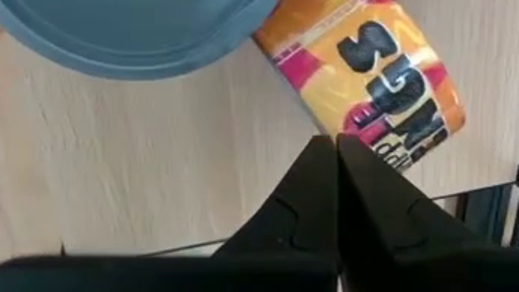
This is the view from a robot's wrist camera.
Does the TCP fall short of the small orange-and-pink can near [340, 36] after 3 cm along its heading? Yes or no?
no
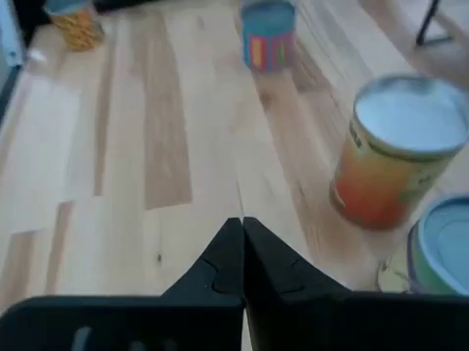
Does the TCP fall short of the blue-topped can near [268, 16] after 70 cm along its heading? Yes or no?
no
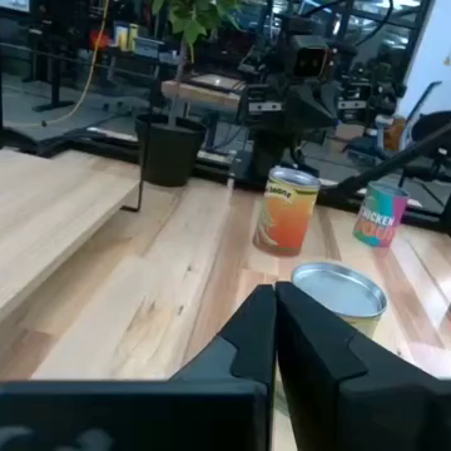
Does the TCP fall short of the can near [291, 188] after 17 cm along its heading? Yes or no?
yes
